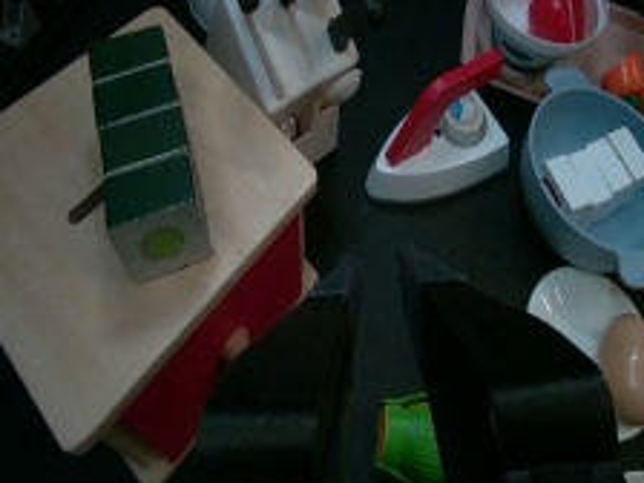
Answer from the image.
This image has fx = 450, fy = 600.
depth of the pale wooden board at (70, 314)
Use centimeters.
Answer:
21.0 cm
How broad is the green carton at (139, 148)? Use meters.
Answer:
0.037 m
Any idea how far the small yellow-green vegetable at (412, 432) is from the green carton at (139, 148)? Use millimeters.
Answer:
186 mm
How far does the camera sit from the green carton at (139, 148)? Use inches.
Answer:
7.9 in
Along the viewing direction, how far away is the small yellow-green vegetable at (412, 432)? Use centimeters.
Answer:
26.3 cm
